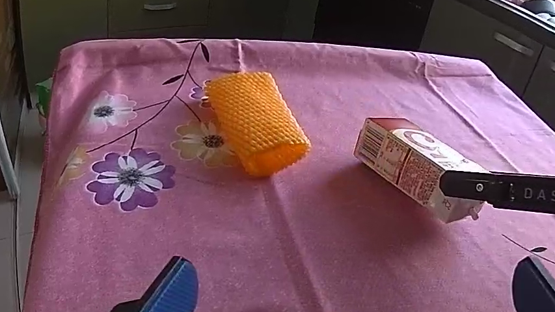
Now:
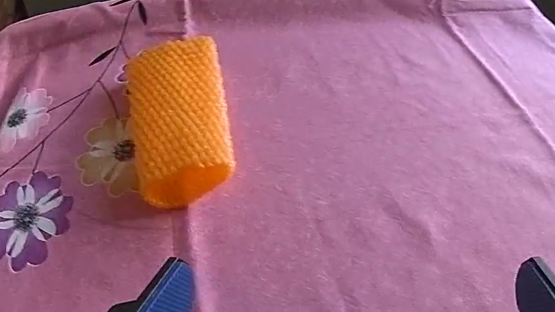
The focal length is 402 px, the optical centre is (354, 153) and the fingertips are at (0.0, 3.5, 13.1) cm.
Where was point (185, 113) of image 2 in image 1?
[269, 115]
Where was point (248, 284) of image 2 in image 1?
[323, 222]
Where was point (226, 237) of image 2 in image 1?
[303, 195]
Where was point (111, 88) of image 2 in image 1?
[188, 101]
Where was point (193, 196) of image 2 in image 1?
[277, 169]
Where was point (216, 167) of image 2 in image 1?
[301, 145]
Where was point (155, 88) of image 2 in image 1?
[239, 100]
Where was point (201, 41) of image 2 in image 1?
[264, 76]
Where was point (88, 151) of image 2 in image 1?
[180, 139]
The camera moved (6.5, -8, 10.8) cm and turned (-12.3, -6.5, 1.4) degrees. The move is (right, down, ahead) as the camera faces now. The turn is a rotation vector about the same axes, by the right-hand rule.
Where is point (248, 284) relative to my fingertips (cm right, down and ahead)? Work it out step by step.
In image 1: (323, 222)
Lens distortion: small
Corrected for the turn = (323, 222) rotated by (12.3, 6.5, -1.4) degrees = (370, 135)
Parallax in y = 135 − 284 = -149 px
Pixels from centre = 135 − 153 = -18 px
Depth = (focal length × move down − pixels from centre × move ahead) ÷ parallax = (402 × (-8) − (-18) × 10.8) ÷ (-149) = (-3216 − (-194.4)) ÷ (-149) = -3021.6 ÷ (-149) = 20.3 cm
Right of the camera ≈ -5.7 cm
Down from the camera ≈ 7.0 cm
From the fingertips = (right, down, depth) − fingertips = (-5.7, 7.0, 20.3) − (0.0, 3.5, 13.1) = (-5.7, 3.5, 7.2) cm
Is that point where the fingertips would close? no
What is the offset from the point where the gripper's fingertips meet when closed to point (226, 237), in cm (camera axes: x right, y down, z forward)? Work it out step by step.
In image 1: (303, 195)
Lens distortion: small
Corrected for the turn = (303, 195) rotated by (12.3, 6.5, -1.4) degrees = (349, 109)
Parallax in y = 109 − 237 = -128 px
Pixels from centre = 109 − 153 = -44 px
Depth = (focal length × move down − pixels from centre × move ahead) ÷ parallax = (402 × (-8) − (-44) × 10.8) ÷ (-128) = (-3216 − (-475.2)) ÷ (-128) = -2740.8 ÷ (-128) = 21.4 cm
Right of the camera ≈ -7.2 cm
Down from the camera ≈ 4.7 cm
From the fingertips = (right, down, depth) − fingertips = (-7.2, 4.7, 21.4) − (0.0, 3.5, 13.1) = (-7.2, 1.2, 8.3) cm
Is that point where the fingertips would close? no
